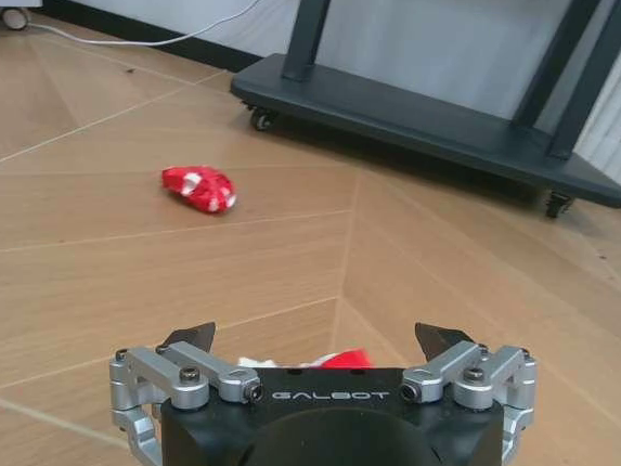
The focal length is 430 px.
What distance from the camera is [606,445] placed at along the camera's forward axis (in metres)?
0.34

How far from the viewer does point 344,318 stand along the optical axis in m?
0.39

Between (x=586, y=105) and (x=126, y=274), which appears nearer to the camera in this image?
(x=126, y=274)

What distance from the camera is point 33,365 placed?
0.26 m

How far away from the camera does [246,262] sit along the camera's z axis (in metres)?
0.42

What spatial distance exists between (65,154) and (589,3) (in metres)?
1.00

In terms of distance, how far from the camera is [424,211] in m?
0.65

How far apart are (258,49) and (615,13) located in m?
0.77

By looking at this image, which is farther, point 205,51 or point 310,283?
point 205,51

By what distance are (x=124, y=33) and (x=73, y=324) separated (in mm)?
1099

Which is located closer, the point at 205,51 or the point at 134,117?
the point at 134,117

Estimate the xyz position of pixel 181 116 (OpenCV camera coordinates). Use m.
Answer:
(-0.227, -0.204, 0.737)

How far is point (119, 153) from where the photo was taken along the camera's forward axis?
54.9 centimetres

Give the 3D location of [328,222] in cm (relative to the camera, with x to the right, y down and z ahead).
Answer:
(2.3, -1.3, 53.8)

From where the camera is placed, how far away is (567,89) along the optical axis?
1.01 m

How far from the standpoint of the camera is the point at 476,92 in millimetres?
1087

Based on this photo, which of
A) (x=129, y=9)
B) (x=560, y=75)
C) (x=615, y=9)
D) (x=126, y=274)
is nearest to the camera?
(x=126, y=274)

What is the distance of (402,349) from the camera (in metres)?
0.37

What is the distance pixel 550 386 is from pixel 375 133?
1.497 feet

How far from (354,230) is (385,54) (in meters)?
0.71

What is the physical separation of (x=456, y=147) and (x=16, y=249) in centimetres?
62.9

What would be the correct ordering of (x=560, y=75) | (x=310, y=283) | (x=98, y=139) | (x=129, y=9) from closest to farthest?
(x=310, y=283)
(x=98, y=139)
(x=560, y=75)
(x=129, y=9)

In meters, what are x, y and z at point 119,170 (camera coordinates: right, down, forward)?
(-0.234, -0.076, 0.511)
